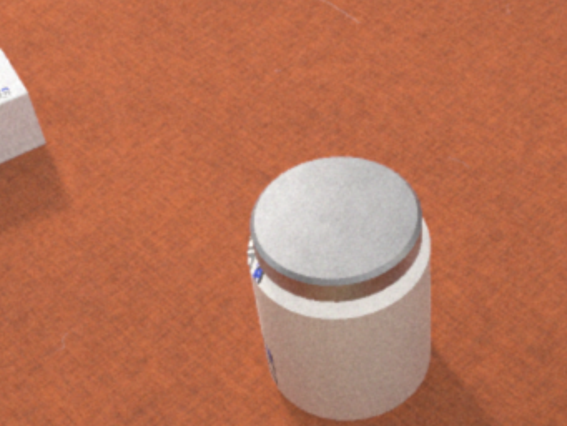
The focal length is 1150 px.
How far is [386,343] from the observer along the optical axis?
19.28 inches

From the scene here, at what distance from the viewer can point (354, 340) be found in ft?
1.58

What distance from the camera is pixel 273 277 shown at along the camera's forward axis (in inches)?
18.63

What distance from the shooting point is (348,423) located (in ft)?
1.75

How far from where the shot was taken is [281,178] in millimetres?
498

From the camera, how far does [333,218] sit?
48.0 centimetres

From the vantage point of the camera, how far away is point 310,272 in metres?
0.46

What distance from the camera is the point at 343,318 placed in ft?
1.54

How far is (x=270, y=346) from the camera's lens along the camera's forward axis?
51.8 centimetres
